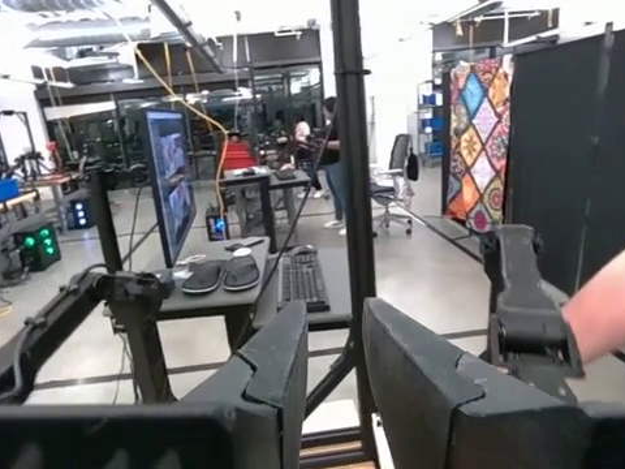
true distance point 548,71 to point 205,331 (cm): 309
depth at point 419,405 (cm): 7
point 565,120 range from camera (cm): 294
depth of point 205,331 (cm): 307
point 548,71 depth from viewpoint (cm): 305
